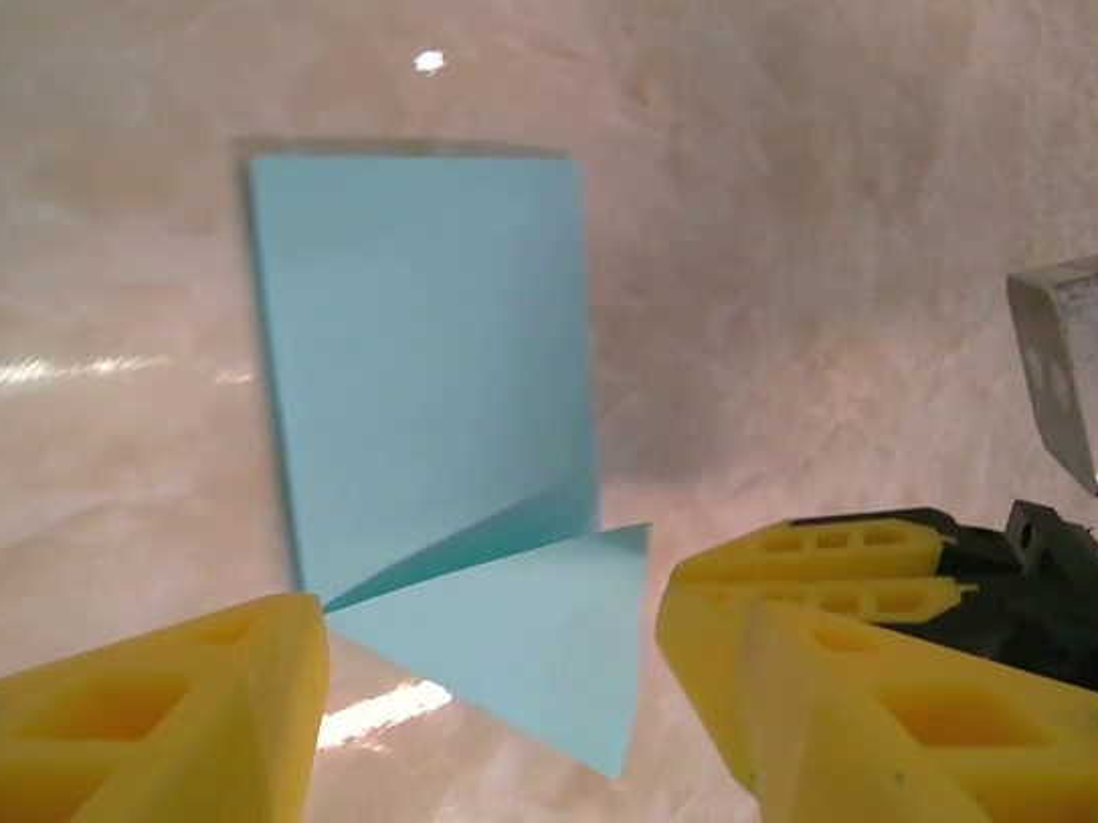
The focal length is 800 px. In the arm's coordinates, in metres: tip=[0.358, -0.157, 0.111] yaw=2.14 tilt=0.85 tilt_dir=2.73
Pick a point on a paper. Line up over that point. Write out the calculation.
Paper: at (425, 278)
Spot straight below the gripper: (204, 496)
Gap right in the picture ≈ 0.055 m
Gap up in the picture ≈ 0.048 m
Picture right, in the arm's axes = (cos(yaw), sin(yaw)) = (cos(2.14), sin(2.14)) = (-0.539, 0.842)
Picture up, in the arm's axes = (-sin(yaw), cos(yaw)) = (-0.842, -0.539)
Move = gap right * picture right + gap up * picture up = 0.055 * (-0.539, 0.842) + 0.048 * (-0.842, -0.539) = (-0.070, 0.020) m
Target = tip + move = (0.358, -0.157) + (-0.070, 0.020) = (0.288, -0.137) m
Length of the move = sqrt((-0.070)^2 + 0.020^2) = 0.073 m
Lined up before the move (within 0.02 m)? 0.073 >= 0.02, so no
